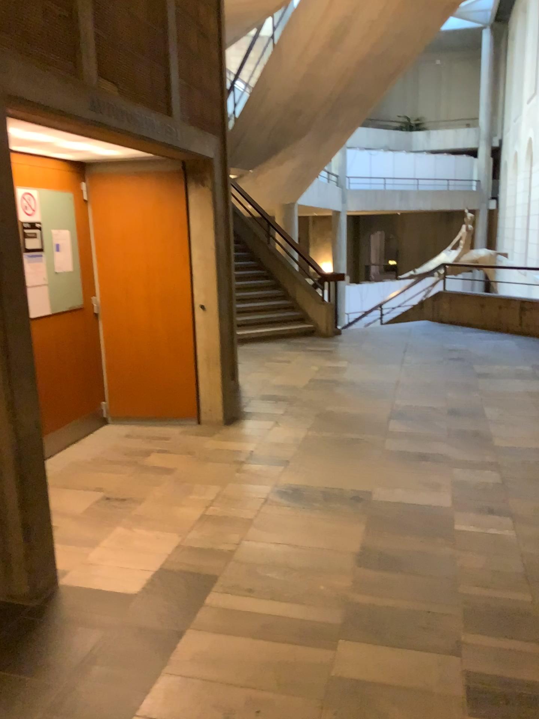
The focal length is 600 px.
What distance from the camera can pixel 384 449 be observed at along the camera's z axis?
4.18 metres

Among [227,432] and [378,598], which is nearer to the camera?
[378,598]

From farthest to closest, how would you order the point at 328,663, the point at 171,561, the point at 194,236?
1. the point at 194,236
2. the point at 171,561
3. the point at 328,663

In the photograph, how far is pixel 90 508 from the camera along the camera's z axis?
3389 millimetres

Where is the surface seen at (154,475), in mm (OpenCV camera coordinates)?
(-737, 796, 3857)

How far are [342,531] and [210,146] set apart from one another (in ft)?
9.59

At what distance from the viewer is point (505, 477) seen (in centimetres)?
366

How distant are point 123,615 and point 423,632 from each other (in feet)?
3.95

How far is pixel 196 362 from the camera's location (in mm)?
4805

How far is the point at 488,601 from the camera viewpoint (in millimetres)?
2473

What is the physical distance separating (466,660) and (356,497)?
4.46 feet

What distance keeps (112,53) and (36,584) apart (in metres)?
3.07

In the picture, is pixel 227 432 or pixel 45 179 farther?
pixel 227 432

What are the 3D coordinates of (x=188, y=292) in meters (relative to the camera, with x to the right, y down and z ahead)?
(-0.63, -0.47, 4.71)

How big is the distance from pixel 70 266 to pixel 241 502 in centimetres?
227

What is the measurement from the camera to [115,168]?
4504 mm

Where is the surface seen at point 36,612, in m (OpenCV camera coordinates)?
(-0.96, 1.08, 2.47)

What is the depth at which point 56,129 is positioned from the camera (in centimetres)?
305

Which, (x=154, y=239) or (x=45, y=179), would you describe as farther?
(x=154, y=239)

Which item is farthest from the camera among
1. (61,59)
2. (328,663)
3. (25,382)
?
(61,59)

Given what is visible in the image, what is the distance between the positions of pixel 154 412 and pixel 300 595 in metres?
2.68

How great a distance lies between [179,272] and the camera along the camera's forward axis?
4695 mm

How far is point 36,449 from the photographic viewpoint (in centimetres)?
252
